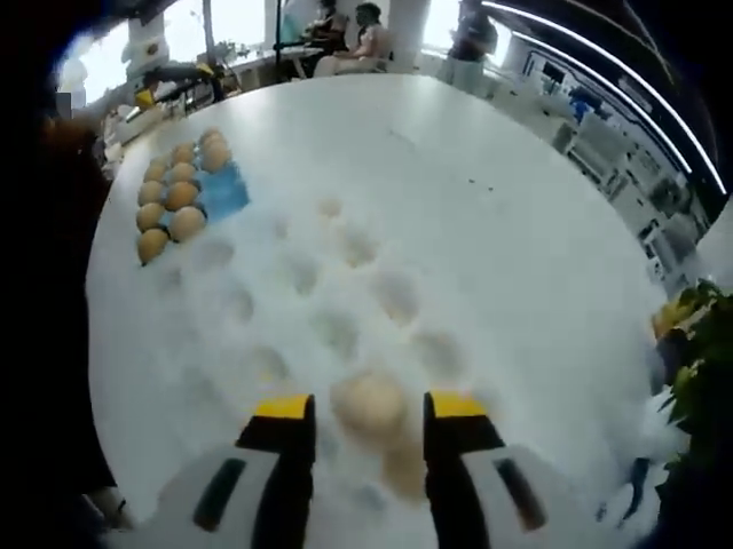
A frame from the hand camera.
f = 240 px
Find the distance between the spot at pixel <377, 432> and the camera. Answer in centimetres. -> 12.8
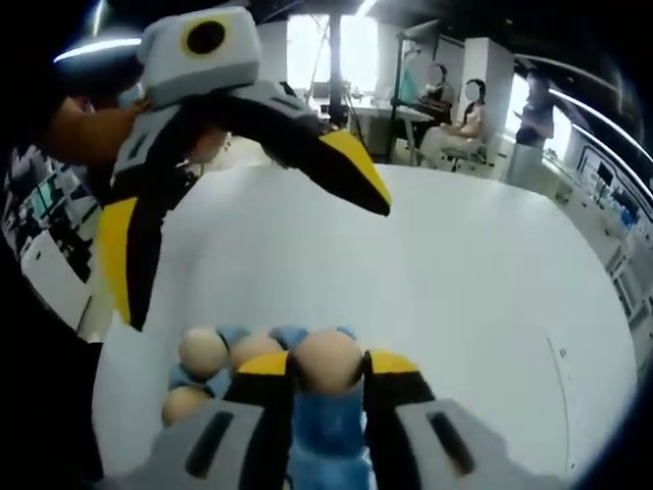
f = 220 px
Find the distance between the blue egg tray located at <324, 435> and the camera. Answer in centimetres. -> 9.7
